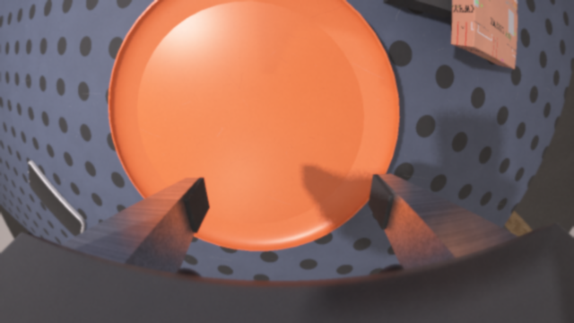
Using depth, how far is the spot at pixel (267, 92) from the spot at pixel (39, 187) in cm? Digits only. 39.3
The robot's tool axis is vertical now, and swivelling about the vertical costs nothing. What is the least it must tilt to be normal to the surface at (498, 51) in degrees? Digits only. 19
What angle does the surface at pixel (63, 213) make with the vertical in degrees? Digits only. 90
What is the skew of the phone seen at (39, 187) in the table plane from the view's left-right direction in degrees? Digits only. 43
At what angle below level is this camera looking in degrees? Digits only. 64
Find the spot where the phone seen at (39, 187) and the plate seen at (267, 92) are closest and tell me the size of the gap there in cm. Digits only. 17.6
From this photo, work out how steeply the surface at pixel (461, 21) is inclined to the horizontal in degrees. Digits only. 71
